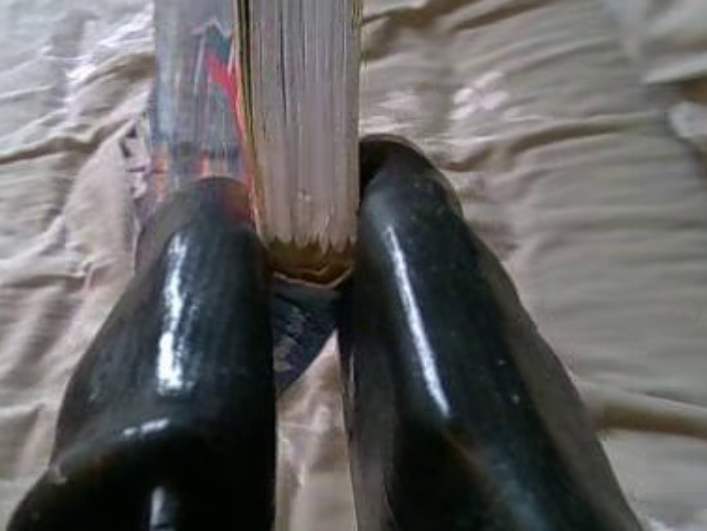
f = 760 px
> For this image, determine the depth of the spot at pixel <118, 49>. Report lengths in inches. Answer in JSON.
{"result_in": 24.7}
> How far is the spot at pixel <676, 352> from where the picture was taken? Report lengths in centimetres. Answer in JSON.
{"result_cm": 41.9}
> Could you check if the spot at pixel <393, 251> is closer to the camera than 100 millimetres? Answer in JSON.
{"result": true}
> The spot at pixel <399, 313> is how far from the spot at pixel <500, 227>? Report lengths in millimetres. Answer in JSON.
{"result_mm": 429}
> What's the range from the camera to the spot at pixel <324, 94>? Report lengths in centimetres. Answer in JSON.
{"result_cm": 7.6}
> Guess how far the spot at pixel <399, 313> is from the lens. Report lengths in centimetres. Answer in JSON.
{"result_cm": 6.8}
